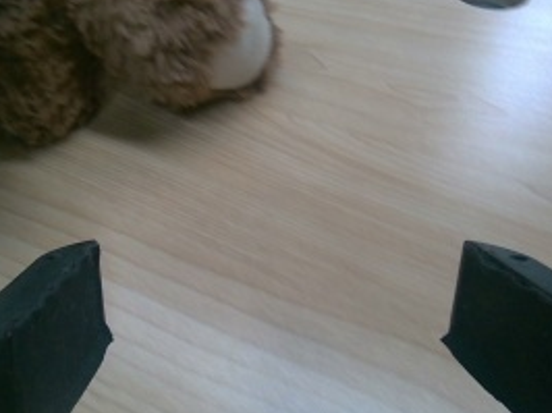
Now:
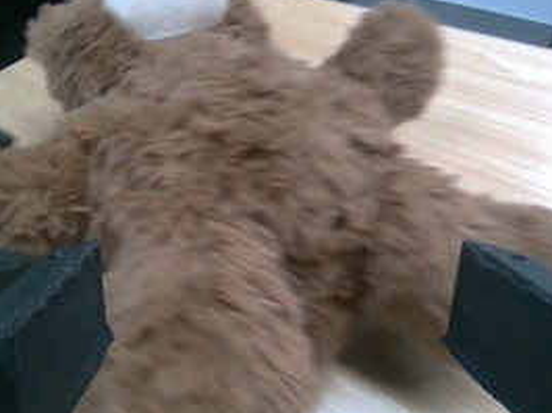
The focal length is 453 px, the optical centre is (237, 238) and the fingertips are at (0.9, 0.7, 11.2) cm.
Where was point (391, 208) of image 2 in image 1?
out of view
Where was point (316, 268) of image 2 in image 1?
[15, 1]
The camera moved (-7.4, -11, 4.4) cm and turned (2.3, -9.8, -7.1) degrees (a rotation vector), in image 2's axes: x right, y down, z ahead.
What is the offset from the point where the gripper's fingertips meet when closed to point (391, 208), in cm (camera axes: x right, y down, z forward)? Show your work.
Same point in image 1: out of view, so can't triangulate
Estimated depth ≈ 16.9 cm
Right of the camera = (x - centre x) * depth / focal length = (391 - 237) * 16.9 / 453 = 5.7 cm
Down from the camera = (y - centre y) * depth / focal length = (208 - 238) * 16.9 / 453 = -1.1 cm
From the fingertips = (right, down, depth) - fingertips = (5.7, -1.1, 16.9) - (0.9, 0.7, 11.2) = (4.8, -1.8, 5.7) cm
Between the fingers? no
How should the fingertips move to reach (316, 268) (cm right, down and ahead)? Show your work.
Same point in image 1: (15, 1)
Lens distortion: small
Without the rotation = (15, 1) rotated by (-2.3, 9.8, 7.1) degrees = (134, 18)
Disparity in y = 18 - 268 = -250 px
Pixels from centre = 18 - 238 = -220 px
Depth = (focal length * move down - pixels from centre * move ahead) / disparity = (453 * (-11) - (-220) * 4.4) / (-250) = (-4983 - (-968)) / (-250) = -4015 / (-250) = 16.1 cm
Right of the camera = (x - centre x) * depth / focal length = (316 - 237) * 16.1 / 453 = 2.8 cm
Down from the camera = (y - centre y) * depth / focal length = (268 - 238) * 16.1 / 453 = 1.1 cm
From the fingertips = (right, down, depth) - fingertips = (2.8, 1.1, 16.1) - (0.9, 0.7, 11.2) = (1.9, 0.4, 4.9) cm
Between the fingers? no
